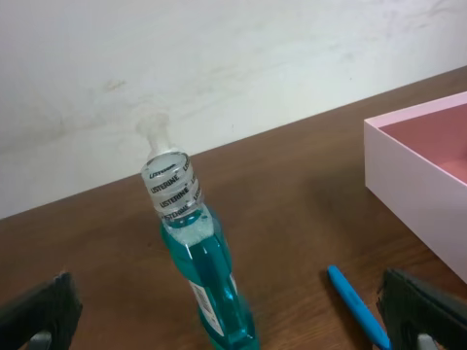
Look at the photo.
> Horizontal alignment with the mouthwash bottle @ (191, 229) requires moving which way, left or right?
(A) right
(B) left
B
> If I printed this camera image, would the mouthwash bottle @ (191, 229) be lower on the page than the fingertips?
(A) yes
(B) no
B
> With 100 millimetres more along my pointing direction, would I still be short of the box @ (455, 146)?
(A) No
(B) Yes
B
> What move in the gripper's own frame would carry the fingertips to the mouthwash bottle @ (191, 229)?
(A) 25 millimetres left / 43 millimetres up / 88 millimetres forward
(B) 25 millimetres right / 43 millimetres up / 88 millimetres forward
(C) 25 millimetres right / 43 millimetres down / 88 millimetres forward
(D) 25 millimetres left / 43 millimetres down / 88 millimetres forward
D
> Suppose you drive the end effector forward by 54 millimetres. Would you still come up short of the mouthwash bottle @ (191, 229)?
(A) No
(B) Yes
B
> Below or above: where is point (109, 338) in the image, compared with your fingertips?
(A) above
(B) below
B
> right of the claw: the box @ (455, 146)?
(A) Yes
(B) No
A
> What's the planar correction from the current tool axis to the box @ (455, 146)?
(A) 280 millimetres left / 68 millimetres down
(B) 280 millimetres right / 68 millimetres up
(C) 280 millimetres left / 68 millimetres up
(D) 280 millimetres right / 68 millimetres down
D
